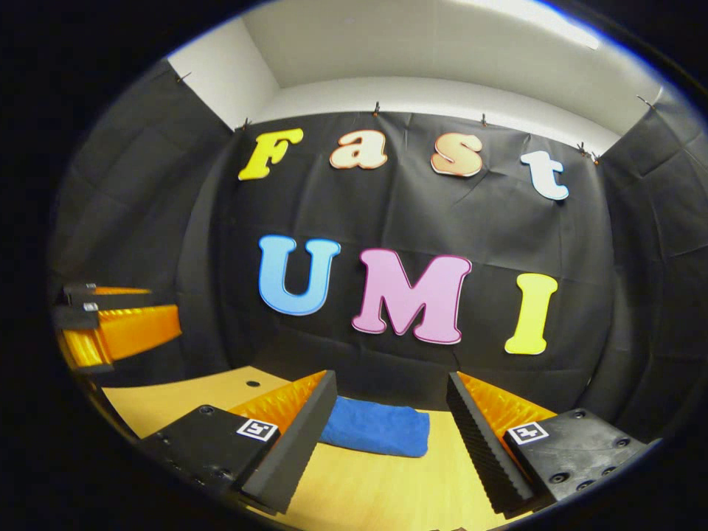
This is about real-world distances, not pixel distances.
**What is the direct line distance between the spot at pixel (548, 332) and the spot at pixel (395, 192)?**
Straight line: 73.2 cm.

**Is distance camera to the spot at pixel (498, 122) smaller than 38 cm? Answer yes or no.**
No.

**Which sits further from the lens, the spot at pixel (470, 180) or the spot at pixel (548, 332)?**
I'd go with the spot at pixel (470, 180).

